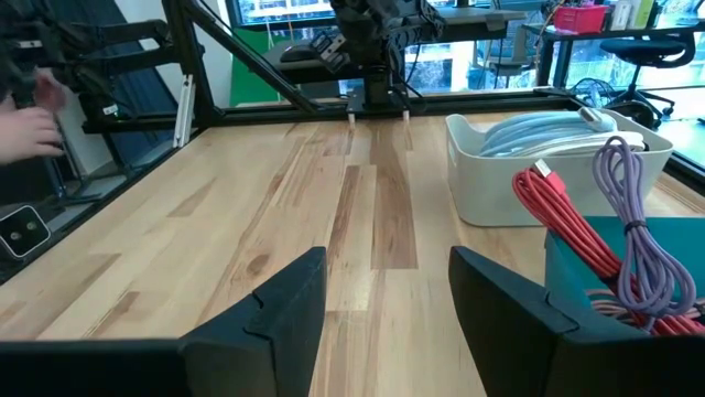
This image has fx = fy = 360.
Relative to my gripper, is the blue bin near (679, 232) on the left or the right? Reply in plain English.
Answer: To reach the blue bin near (679, 232), the hand has to go right.
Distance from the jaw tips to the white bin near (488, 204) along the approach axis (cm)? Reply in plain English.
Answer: The white bin near (488, 204) lies ahead of the gripper tips, along the gripper axis, by 24cm.
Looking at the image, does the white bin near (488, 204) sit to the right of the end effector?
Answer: Yes
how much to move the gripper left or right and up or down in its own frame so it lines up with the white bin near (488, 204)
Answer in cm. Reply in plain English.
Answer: To center the white bin near (488, 204) on the tool axis, the gripper moves 12cm right and 7cm down.
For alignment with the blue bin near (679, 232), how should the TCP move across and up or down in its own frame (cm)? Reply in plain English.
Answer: Aligning the claw with the blue bin near (679, 232) in the gripper's frame takes 21cm right and 5cm down.
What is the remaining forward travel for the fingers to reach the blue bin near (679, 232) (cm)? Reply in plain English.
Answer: Ignoring sideways offset, the blue bin near (679, 232) is ahead of the fingertips along the gripper's pointing direction by 13cm.
